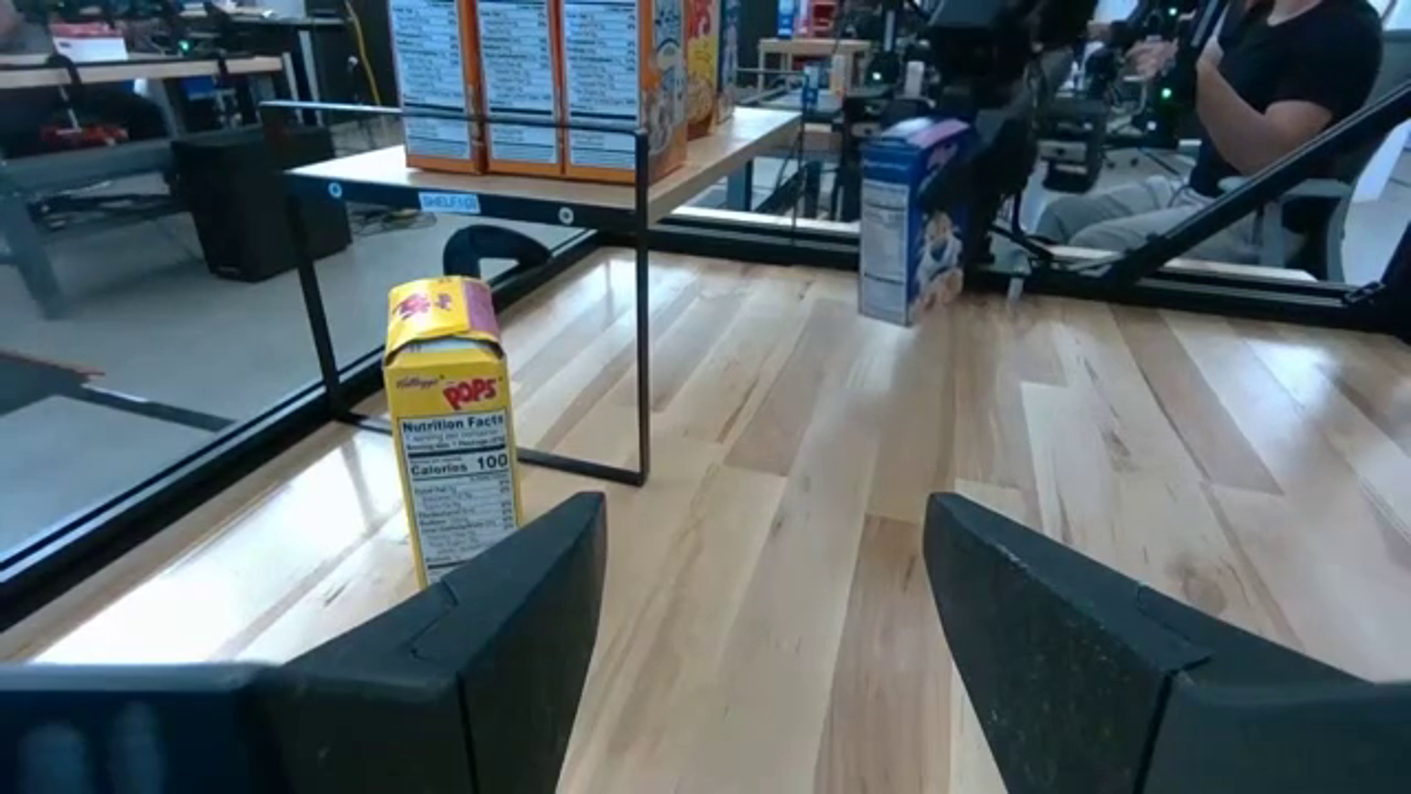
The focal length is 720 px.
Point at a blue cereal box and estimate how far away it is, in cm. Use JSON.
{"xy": [918, 153], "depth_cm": 42.9}
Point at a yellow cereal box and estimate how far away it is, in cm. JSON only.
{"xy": [444, 367], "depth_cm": 23.9}
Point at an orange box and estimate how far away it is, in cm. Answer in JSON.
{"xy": [625, 34], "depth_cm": 31.9}
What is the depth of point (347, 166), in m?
0.372
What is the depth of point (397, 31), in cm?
33.9
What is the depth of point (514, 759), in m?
0.070
